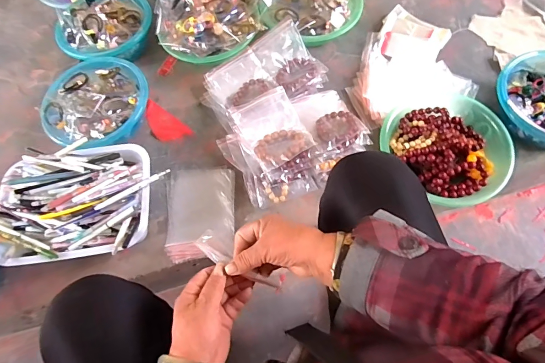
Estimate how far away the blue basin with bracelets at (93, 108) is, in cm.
80.1
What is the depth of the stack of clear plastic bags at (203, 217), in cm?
72.5
